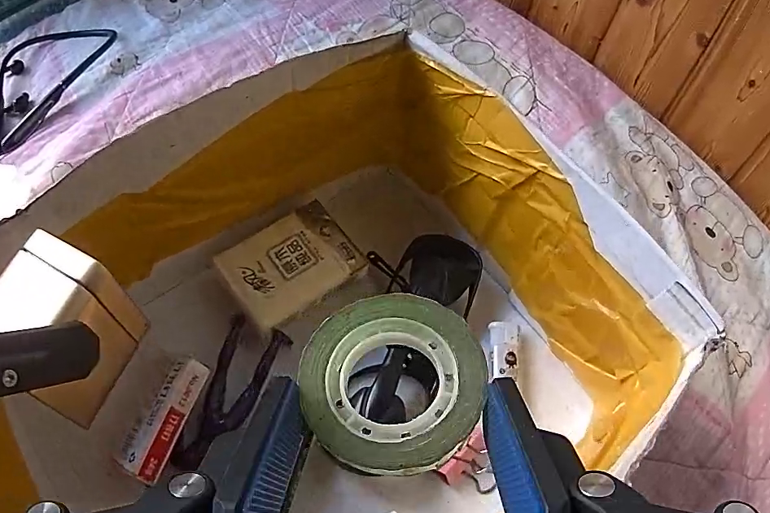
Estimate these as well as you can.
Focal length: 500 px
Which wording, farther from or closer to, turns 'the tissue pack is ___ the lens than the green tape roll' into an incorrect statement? closer to
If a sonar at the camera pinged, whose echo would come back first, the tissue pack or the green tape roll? the green tape roll
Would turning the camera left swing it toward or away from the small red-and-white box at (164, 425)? toward
